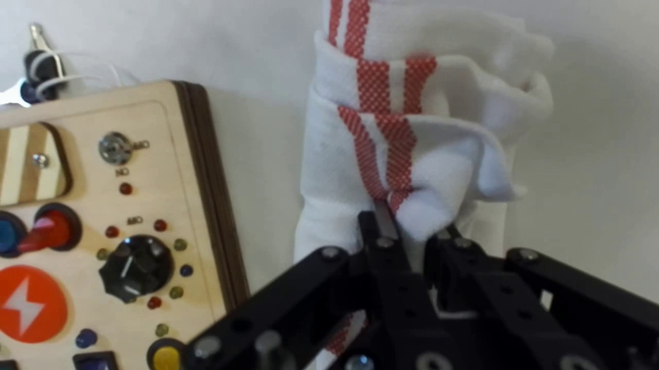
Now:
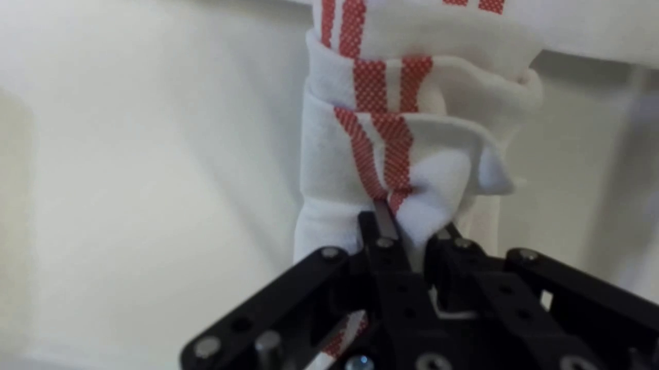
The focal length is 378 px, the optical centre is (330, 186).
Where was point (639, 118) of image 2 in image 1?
out of view
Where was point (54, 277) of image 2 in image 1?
hidden
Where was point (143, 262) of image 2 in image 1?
hidden
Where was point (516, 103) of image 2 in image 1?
moved
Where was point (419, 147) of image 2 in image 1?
moved
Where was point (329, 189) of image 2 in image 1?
moved
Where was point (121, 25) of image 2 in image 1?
out of view
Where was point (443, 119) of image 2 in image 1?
moved
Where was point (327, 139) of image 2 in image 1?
moved
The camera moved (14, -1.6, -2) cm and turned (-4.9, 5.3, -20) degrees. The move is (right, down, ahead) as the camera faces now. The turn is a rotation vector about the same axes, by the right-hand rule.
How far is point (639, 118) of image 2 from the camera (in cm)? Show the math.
Match in image 1: out of view, so can't triangulate
Estimated depth ≈ 16.6 cm
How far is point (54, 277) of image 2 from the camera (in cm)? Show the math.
Match in image 1: hidden, so can't triangulate
Estimated depth ≈ 21.8 cm
